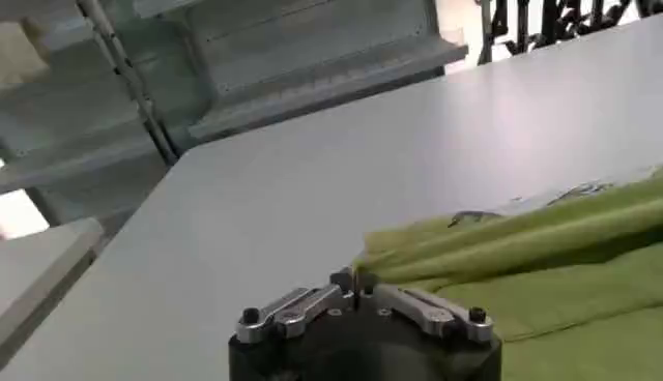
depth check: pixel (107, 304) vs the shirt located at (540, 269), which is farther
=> I'd go with pixel (107, 304).
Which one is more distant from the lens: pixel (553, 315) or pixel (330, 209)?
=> It would be pixel (330, 209).
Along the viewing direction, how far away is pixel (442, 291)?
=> Roughly 23.4 centimeters.
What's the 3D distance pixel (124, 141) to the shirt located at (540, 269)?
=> I'd say 135.1 centimeters.
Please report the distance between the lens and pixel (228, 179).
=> 50.3 centimeters, roughly.
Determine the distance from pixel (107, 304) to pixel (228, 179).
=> That's roughly 22.7 centimeters.
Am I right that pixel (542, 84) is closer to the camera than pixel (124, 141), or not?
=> yes
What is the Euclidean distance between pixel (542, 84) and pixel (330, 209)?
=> roughly 36.3 centimeters
